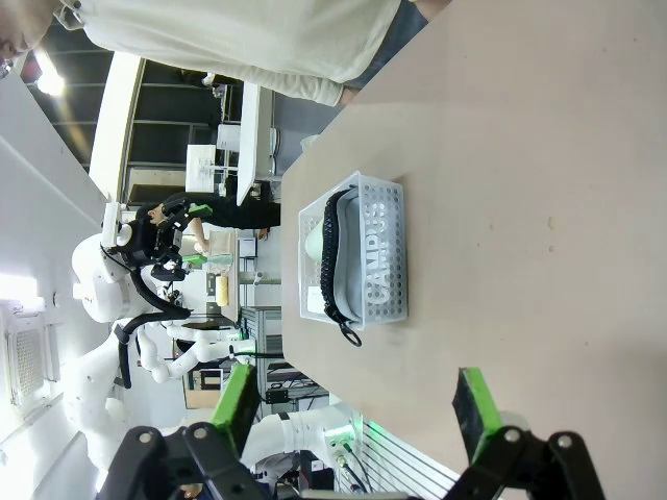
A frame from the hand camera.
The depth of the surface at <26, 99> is 1.82 metres.
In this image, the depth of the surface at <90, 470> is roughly 2.80 metres.
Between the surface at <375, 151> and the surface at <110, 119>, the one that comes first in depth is the surface at <375, 151>.
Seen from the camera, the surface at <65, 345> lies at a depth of 2.77 metres.
